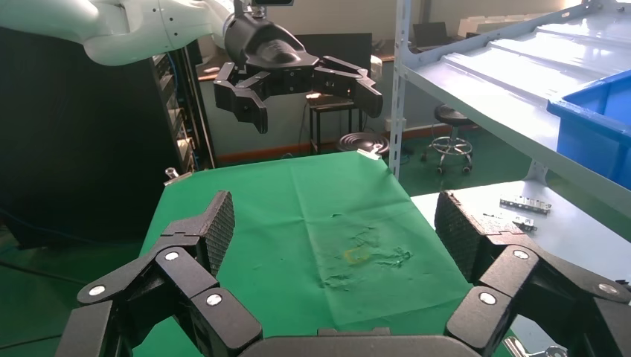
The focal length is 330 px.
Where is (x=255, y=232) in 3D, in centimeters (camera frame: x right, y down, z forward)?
(-14.2, 11.5, 74.2)

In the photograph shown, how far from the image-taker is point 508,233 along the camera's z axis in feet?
0.371

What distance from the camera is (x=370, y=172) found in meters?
0.934

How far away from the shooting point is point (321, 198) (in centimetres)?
83.8

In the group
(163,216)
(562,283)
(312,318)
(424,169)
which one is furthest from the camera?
(424,169)

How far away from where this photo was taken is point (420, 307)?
55.9cm

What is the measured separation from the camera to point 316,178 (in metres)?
0.916

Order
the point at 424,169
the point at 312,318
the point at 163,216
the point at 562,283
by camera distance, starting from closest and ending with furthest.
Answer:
the point at 562,283 → the point at 312,318 → the point at 163,216 → the point at 424,169

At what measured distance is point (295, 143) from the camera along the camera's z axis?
263.8cm

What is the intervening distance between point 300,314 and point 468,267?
484 millimetres

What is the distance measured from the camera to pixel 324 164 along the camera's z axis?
984 mm

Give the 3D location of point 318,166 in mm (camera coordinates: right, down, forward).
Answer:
(4, -45, 974)

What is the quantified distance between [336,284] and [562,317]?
0.539 metres

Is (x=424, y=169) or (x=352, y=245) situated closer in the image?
(x=352, y=245)

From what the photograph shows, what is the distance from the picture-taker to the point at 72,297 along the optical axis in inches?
64.58

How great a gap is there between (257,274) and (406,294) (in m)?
0.282

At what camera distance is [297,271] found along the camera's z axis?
2.086 feet

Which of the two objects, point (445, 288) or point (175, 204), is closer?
point (445, 288)

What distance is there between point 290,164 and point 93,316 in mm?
918

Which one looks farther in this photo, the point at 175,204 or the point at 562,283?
the point at 175,204

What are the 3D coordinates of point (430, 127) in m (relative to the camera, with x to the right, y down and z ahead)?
(0.987, -0.478, 2.836)

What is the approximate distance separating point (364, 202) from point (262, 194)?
0.269 metres

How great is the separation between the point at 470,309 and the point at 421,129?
9.610ft
